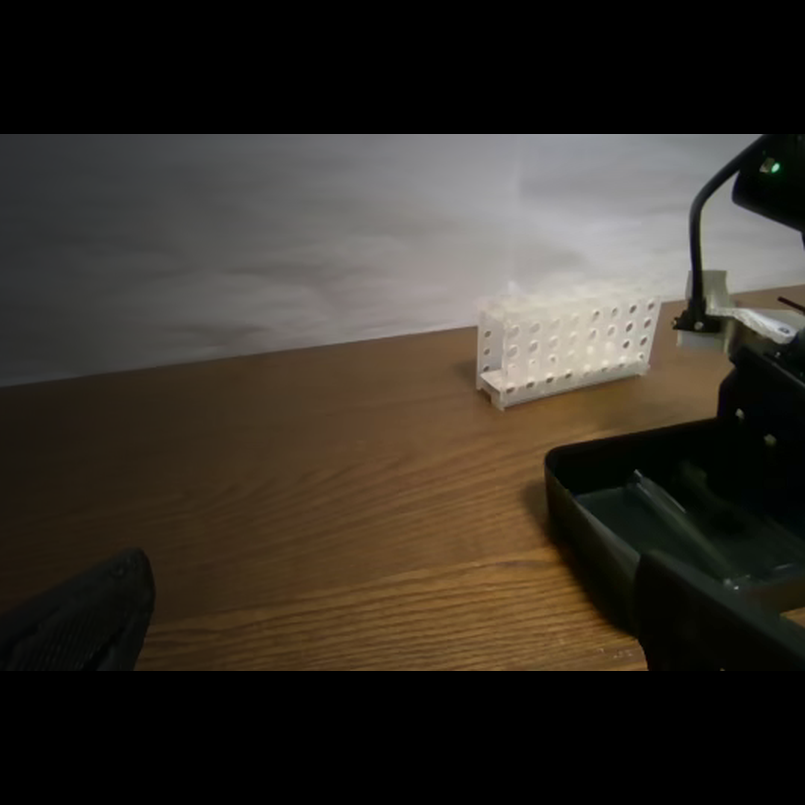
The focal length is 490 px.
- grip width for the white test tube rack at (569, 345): 9.9 cm
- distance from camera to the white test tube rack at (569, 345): 48.0 cm
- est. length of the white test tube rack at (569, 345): 18.6 cm
